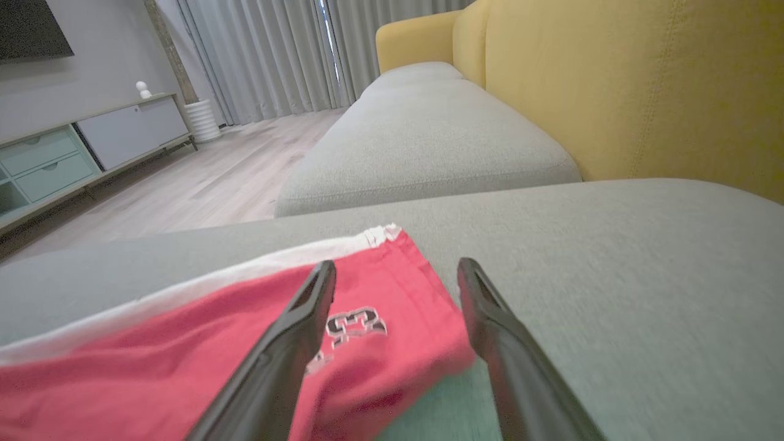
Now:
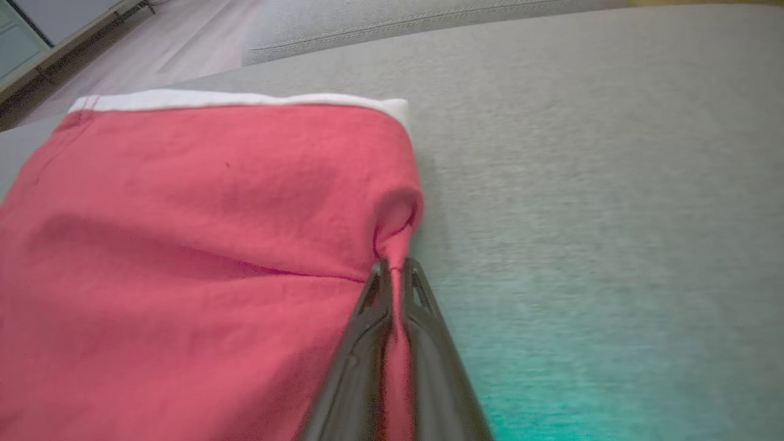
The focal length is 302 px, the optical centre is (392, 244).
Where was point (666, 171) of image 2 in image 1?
[602, 324]
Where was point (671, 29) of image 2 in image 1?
[604, 206]
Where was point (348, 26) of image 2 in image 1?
[365, 186]
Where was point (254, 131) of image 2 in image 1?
hidden
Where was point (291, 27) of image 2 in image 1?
[320, 185]
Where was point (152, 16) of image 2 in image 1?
[194, 152]
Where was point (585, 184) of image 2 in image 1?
[545, 333]
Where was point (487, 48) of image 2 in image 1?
[470, 221]
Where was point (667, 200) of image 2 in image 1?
[604, 347]
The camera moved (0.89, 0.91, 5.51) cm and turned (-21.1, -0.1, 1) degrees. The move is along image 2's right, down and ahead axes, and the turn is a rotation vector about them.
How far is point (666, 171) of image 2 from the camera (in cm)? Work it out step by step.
Match in image 1: (602, 324)
Lens distortion: too large to triangulate
Estimated depth ≈ 12.1 cm
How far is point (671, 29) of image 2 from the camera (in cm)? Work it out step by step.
Match in image 1: (604, 206)
Lens distortion: too large to triangulate
Estimated depth ≈ 19.4 cm
